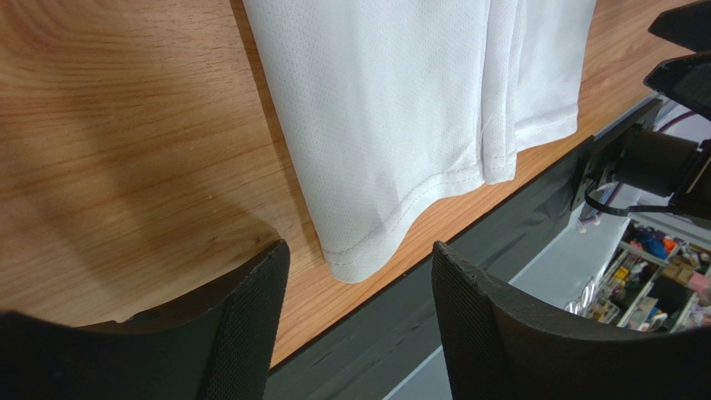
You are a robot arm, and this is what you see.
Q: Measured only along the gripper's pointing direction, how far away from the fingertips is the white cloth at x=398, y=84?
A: 5.0 cm
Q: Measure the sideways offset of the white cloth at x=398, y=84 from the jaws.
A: right by 1.6 cm
